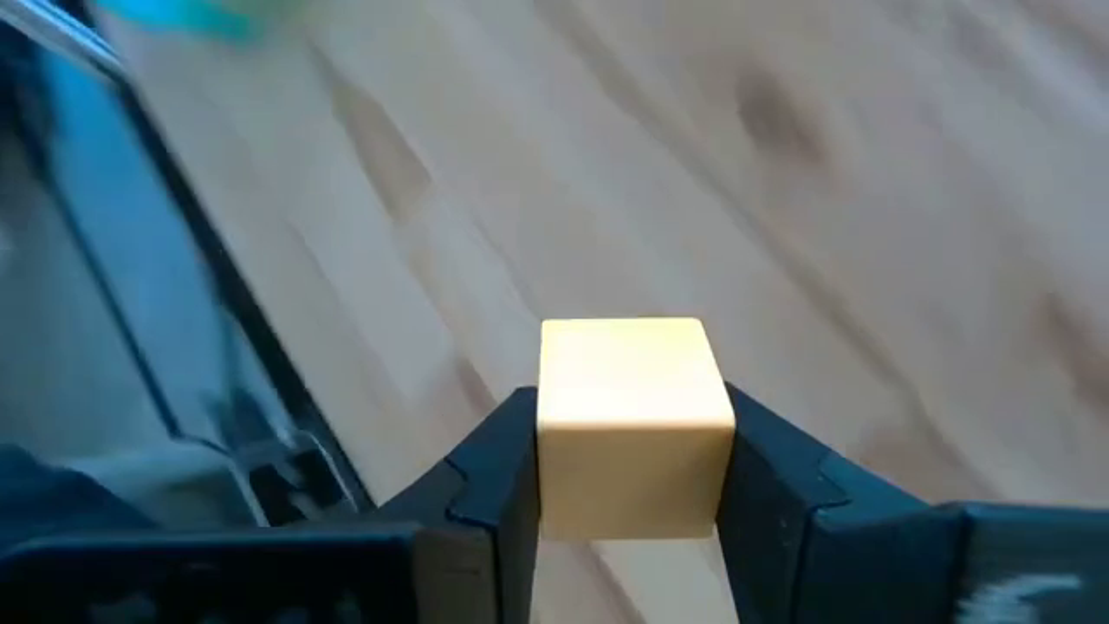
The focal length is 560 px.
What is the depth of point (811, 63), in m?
0.186
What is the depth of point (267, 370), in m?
0.311
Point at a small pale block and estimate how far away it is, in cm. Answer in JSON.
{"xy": [636, 418], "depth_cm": 8.4}
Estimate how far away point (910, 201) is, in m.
0.176
